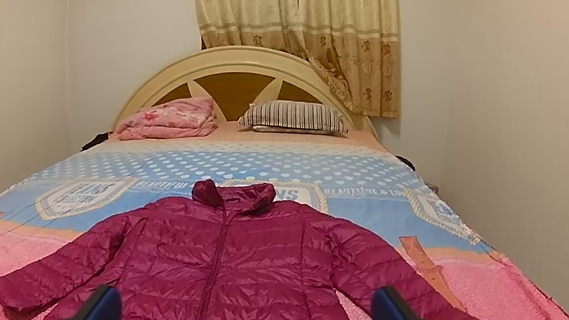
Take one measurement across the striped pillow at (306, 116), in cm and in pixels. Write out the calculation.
Real size ≈ 56.2 cm
Edge pixels: (243, 114), (341, 118)
Apparent size = √((341 − 243)² + (118 − 114)²) = 98 px
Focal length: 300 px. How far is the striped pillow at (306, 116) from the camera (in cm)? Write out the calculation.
Distance = focal length × real size / apparent size = 300 × 56.2 / 98 = 172.0 cm
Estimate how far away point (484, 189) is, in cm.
135.3
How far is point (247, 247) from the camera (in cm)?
54.5
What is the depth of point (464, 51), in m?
1.362
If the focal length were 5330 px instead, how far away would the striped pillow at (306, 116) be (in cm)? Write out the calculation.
Distance = focal length × real size / apparent size = 5330 × 56.2 / 98 = 3056.6 cm
